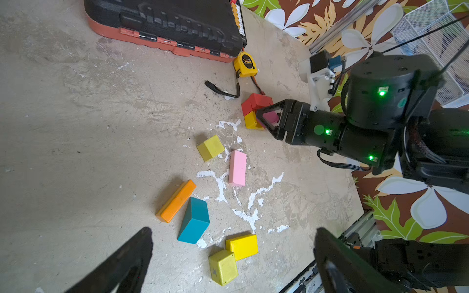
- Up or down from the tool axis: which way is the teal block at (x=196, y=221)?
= down
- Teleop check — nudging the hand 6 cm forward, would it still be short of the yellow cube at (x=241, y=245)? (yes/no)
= yes
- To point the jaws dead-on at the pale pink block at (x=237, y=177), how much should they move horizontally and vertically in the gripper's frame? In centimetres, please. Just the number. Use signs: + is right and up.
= 0.9, -9.9
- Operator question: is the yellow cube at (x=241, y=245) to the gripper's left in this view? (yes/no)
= no
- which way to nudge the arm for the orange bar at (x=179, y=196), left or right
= left
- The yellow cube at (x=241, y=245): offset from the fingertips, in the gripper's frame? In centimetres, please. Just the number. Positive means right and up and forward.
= 1.6, -17.3, 11.1
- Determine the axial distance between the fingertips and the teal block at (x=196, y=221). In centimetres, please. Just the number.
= 9.8
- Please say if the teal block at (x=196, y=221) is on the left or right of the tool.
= left
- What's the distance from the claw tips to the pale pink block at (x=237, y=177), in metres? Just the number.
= 0.210
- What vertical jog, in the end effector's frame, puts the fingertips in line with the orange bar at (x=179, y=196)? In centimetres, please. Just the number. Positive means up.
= -7.1
